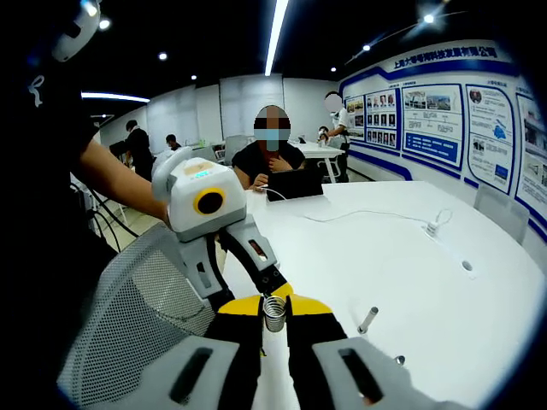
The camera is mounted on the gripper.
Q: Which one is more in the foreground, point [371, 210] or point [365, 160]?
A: point [371, 210]
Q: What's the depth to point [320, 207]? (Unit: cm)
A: 61 centimeters
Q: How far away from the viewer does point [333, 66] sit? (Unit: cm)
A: 300 centimeters
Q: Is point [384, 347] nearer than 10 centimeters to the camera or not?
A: no
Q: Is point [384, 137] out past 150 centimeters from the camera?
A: yes
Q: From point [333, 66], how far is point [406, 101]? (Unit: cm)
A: 216 centimeters
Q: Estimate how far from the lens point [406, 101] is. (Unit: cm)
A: 181 centimeters
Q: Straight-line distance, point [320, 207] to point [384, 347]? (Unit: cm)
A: 49 centimeters
